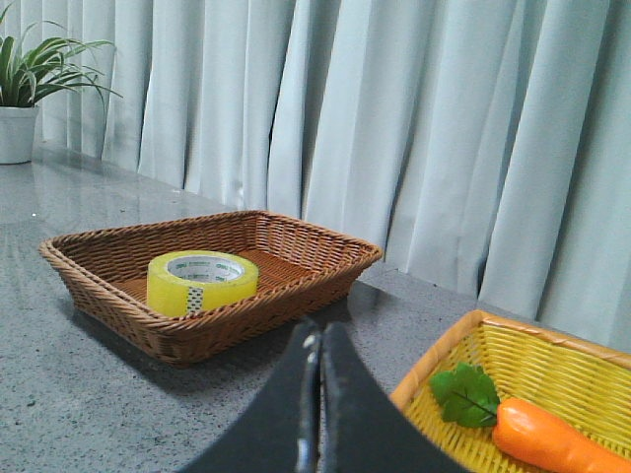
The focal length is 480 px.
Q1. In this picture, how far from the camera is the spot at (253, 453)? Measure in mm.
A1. 66 mm

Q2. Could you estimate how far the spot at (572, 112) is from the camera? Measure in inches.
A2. 23.1 in

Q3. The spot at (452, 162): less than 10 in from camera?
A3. No

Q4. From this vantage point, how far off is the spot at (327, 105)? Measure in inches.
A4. 31.4 in

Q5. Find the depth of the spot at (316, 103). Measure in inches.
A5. 32.7 in

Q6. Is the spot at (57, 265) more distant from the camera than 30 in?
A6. No

